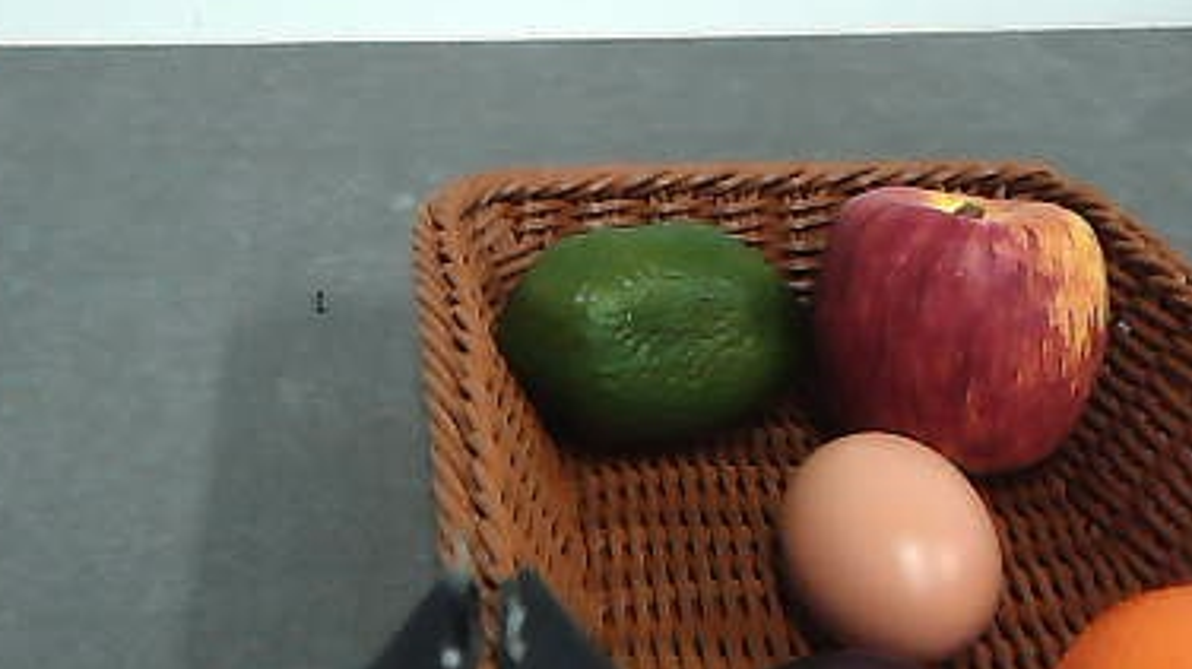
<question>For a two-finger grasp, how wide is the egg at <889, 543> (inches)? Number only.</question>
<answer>2.0</answer>
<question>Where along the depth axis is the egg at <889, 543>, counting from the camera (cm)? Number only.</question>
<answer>29.5</answer>
